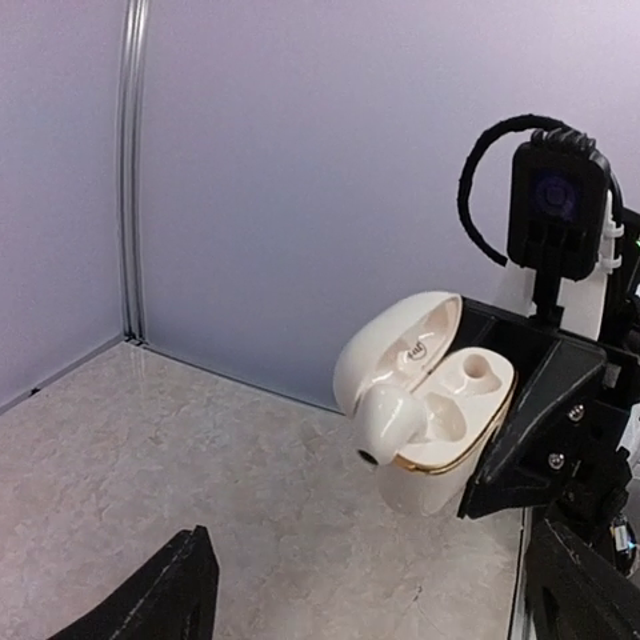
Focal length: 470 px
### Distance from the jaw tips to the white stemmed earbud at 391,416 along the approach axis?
Roughly 1.9 cm ahead of the tips.

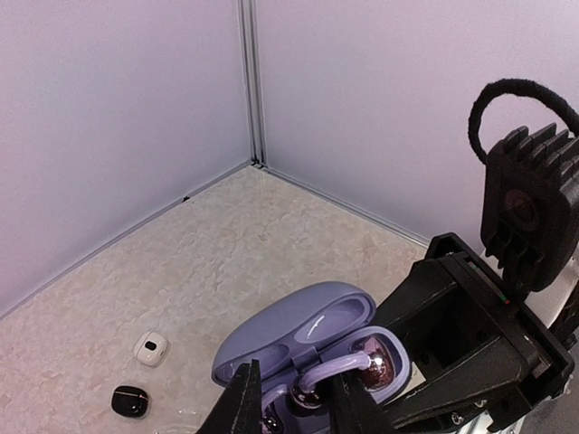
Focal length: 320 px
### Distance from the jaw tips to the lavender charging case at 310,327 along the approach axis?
Roughly 1.0 cm ahead of the tips.

